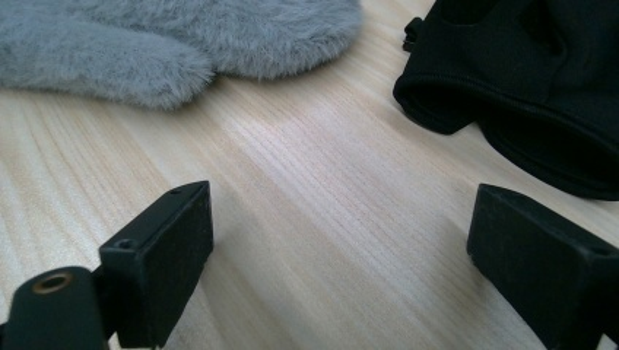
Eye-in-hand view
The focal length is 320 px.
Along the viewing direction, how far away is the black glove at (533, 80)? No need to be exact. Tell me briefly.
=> Along the camera's viewing axis, the black glove at (533, 80) is 4 in out.
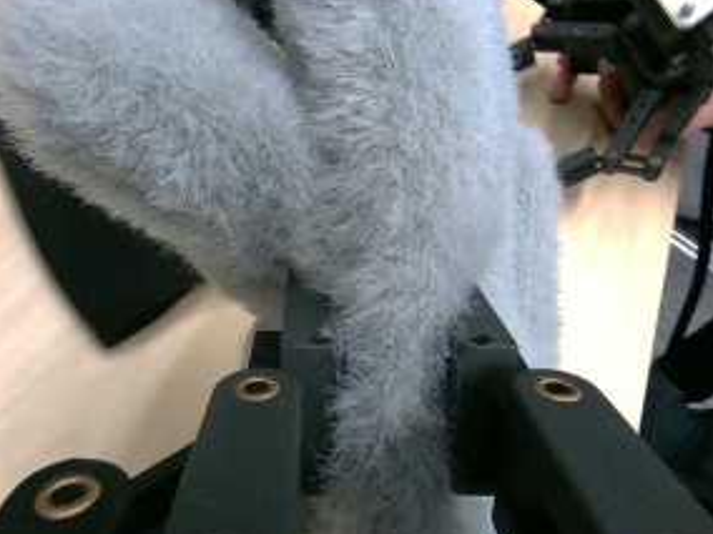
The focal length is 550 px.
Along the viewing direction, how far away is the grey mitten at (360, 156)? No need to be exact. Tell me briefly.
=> Along the camera's viewing axis, the grey mitten at (360, 156) is 4 in out.
